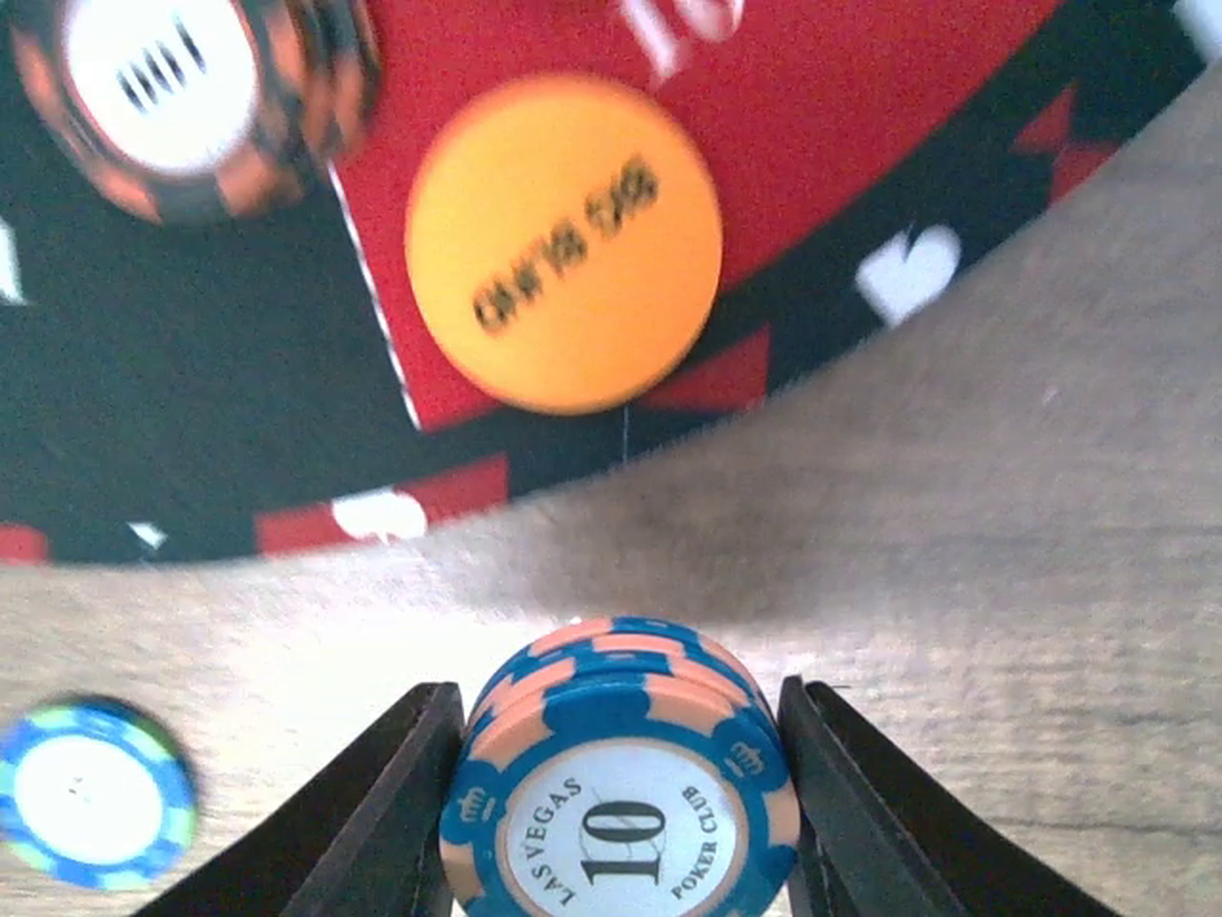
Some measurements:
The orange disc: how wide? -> Approximately 4.9 cm
